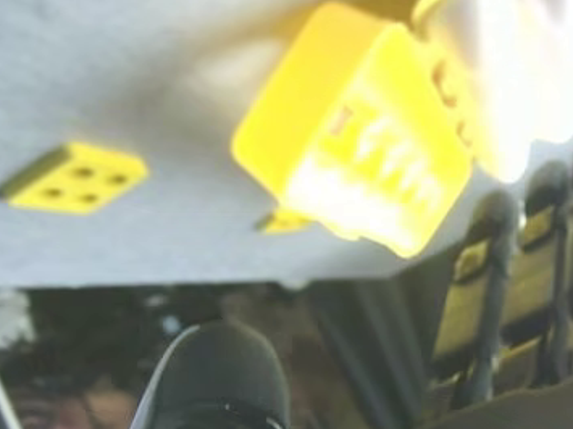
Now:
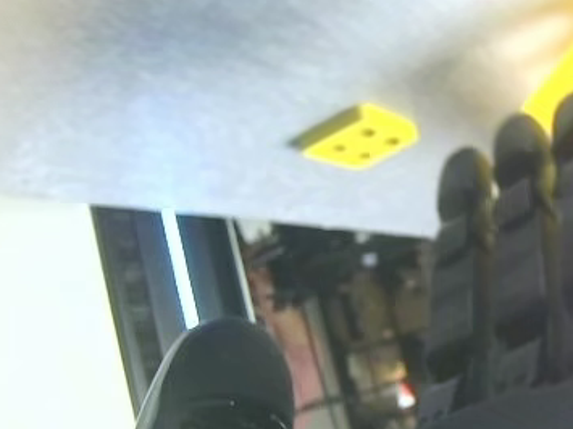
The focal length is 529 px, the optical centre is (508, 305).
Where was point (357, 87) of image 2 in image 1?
[56, 126]
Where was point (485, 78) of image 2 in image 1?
[205, 105]
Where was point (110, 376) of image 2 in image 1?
out of view
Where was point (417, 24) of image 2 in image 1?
[105, 57]
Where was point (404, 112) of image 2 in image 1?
[122, 147]
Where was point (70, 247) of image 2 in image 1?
out of view
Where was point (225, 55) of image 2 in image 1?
out of view
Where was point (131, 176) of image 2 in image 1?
out of view
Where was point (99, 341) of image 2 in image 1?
out of view
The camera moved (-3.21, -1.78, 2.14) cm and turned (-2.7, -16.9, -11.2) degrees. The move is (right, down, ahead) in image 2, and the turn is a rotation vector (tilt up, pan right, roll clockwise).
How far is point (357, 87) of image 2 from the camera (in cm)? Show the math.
Match in image 1: (56, 126)
Lens distortion: too large to triangulate
Depth ≈ 22.9 cm
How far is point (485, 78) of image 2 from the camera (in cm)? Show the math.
Match in image 1: (205, 105)
Lens distortion: small
With the camera's turn undone = (205, 105) rotated by (2.7, 16.9, 11.2) degrees = (423, 62)
Parallax in x = 423 - 485 = -62 px
Pixels from centre = 423 - 508 = -85 px
Depth = (focal length × move right - pixels from centre × move ahead) / parallax = (529 × (-3.21) - (-85) × 2.14) / (-62) = (-1698.09 - (-181.9)) / (-62) = -1516.19 / (-62) = 24.5 cm
